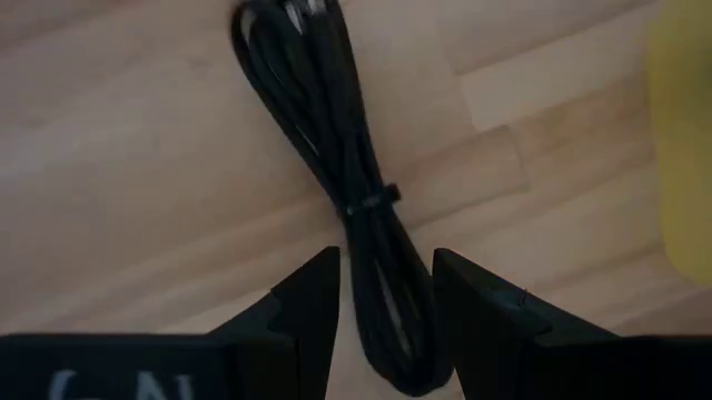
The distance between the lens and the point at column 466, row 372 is 8.1 cm.
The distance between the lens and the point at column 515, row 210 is 13.8 cm.
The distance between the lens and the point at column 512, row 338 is 6.2 cm.
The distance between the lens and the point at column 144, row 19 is 12.8 cm.
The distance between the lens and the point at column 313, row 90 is 11.5 cm.
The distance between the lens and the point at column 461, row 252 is 13.8 cm.
